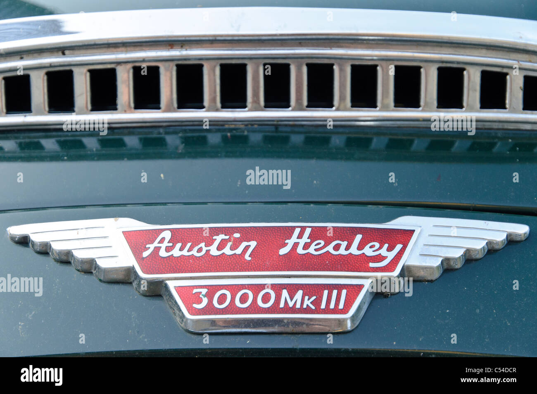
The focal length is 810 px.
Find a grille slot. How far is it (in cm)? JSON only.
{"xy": [277, 85], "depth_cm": 35.4}
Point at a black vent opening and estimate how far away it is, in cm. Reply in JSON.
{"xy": [320, 85], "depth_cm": 35.3}
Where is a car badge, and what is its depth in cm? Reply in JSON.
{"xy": [267, 265], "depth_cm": 29.6}
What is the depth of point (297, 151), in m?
0.333
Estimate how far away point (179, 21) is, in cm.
33.9
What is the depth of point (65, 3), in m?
0.356
